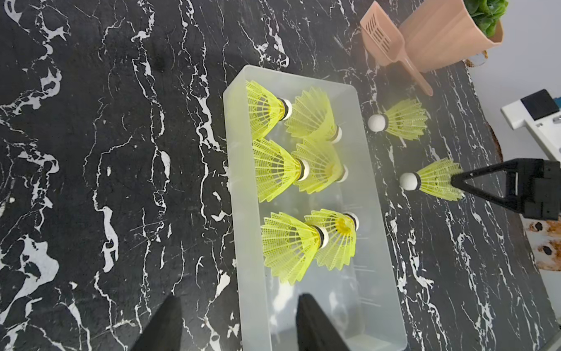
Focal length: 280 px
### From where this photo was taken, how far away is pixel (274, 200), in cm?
33.6 cm

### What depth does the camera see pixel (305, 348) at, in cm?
9.0 cm

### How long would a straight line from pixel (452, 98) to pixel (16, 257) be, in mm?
765 mm

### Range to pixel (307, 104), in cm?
34.8 cm

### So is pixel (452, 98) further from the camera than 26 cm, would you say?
Yes

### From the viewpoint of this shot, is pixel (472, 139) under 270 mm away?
No

